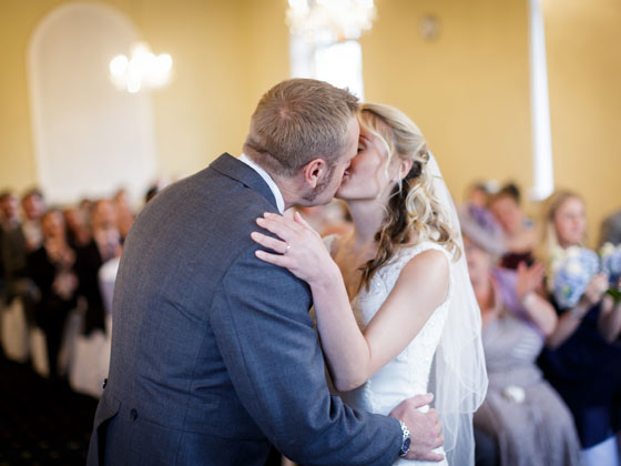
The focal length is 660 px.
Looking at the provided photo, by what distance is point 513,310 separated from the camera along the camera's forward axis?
3278mm

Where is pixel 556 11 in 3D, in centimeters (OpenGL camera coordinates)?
(262, 236, -696)

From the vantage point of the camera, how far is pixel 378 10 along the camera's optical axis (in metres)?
9.58

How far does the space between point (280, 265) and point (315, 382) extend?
28cm

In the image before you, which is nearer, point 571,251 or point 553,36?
point 571,251

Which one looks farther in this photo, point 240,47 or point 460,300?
point 240,47

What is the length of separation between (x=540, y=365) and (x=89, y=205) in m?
5.23

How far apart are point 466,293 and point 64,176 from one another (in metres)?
9.94

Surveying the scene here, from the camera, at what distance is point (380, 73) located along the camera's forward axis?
9.87 m

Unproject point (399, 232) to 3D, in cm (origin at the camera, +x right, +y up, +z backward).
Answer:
(29, 0, -213)

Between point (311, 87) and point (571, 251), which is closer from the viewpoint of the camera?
point (311, 87)

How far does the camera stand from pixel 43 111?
1070 centimetres

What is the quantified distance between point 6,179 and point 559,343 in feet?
30.2

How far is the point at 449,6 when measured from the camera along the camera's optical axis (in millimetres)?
8445

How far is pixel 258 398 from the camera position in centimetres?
145

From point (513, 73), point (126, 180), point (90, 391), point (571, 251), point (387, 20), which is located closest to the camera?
point (571, 251)

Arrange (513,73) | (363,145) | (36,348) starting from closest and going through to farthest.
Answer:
(363,145) → (36,348) → (513,73)

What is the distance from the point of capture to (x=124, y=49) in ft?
37.7

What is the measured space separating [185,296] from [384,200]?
881mm

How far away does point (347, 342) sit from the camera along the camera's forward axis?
62.8 inches

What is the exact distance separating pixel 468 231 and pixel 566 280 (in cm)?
53

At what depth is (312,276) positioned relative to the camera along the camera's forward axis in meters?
1.50

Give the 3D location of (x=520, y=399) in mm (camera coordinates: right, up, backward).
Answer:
(988, -785, -3070)
